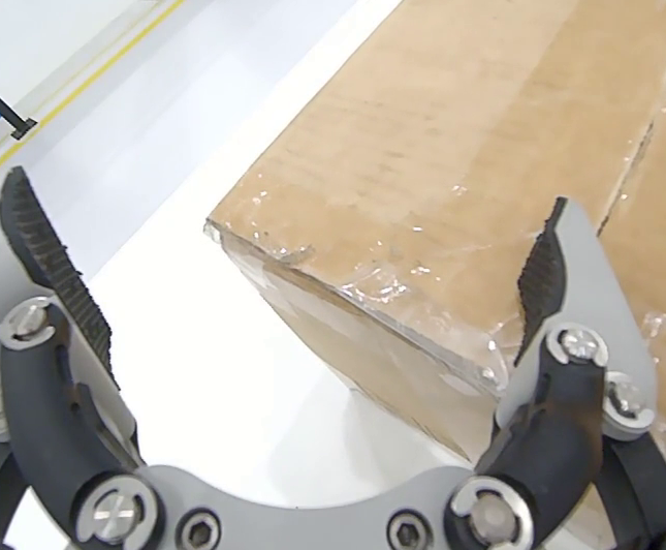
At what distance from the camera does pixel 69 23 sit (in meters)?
2.354

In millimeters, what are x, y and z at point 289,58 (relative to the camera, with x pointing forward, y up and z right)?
(1881, 863, -171)

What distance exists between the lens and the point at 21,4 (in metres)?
2.158

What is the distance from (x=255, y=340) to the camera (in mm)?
363

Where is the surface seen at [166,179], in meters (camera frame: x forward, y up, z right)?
(1.706, 0.334, -0.591)

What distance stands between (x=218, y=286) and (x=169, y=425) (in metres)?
0.108

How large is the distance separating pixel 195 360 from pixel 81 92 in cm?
261.3

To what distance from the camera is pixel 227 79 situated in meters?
1.954

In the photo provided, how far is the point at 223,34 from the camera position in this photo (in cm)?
219.2

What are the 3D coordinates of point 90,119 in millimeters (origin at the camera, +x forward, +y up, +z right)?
(2207, 727, -1158)

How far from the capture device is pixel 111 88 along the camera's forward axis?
2.319 meters

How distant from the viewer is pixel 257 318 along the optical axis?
0.372 m

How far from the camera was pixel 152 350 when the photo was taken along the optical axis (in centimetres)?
38.7

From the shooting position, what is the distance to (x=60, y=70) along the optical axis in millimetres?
2516

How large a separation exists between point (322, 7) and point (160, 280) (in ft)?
6.462
